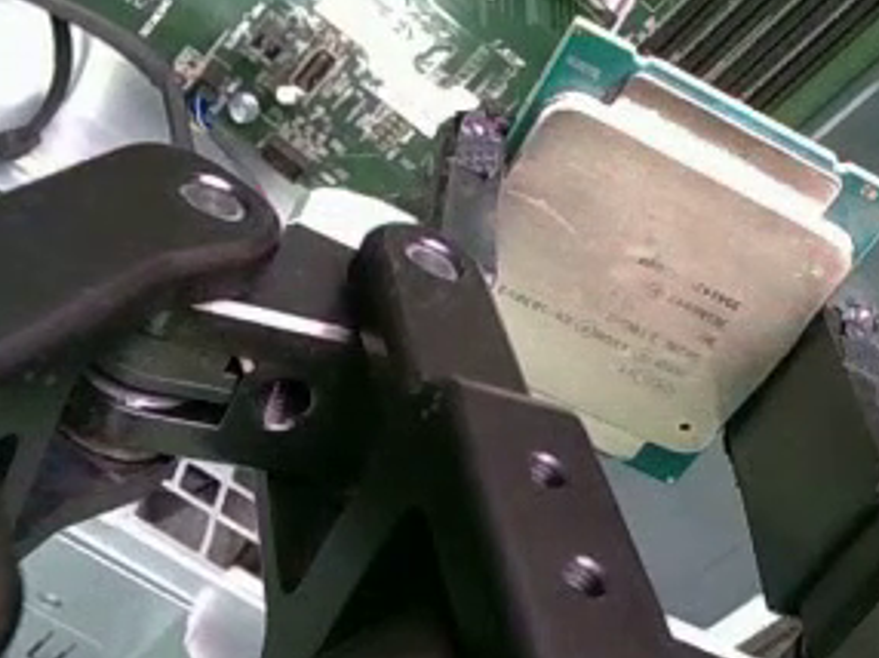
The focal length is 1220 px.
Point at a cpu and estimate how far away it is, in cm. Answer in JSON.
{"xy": [646, 318], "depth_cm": 14.8}
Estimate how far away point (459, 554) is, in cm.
8.2
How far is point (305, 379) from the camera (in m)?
0.11
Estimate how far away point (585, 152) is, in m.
0.14
